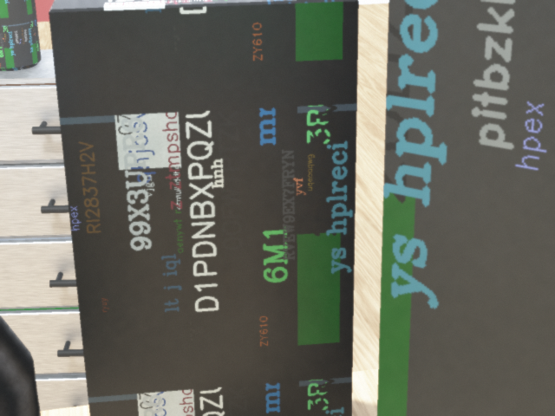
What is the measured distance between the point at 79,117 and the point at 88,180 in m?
0.022

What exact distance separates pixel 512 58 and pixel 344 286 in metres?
0.143

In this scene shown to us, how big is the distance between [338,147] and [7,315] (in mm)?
1225

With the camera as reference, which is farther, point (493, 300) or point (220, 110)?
point (220, 110)

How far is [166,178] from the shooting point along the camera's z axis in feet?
1.072

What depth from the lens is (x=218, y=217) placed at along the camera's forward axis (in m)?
0.334

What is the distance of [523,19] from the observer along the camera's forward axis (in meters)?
0.220

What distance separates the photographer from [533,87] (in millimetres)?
224

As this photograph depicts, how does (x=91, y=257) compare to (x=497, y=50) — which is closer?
(x=497, y=50)

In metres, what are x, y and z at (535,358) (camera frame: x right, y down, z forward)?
(0.064, 0.037, 0.246)

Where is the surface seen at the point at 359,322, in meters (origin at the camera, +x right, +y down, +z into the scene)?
(0.156, 0.219, 1.891)

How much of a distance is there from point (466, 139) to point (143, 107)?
0.393 feet

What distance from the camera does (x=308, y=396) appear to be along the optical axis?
1.199 feet

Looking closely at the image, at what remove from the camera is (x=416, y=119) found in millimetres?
242

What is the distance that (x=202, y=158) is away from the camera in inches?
12.82

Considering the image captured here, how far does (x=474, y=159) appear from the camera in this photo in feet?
0.779

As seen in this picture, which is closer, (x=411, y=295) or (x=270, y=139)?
(x=411, y=295)

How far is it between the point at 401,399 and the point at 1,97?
1160mm

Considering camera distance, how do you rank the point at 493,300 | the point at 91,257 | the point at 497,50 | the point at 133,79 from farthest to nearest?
the point at 91,257 > the point at 133,79 > the point at 493,300 > the point at 497,50

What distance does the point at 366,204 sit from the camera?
243.8 cm

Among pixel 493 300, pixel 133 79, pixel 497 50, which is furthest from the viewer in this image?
pixel 133 79

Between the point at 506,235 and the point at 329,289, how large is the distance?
4.65 inches

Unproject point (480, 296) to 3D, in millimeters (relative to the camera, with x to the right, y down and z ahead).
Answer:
(51, 22, 249)
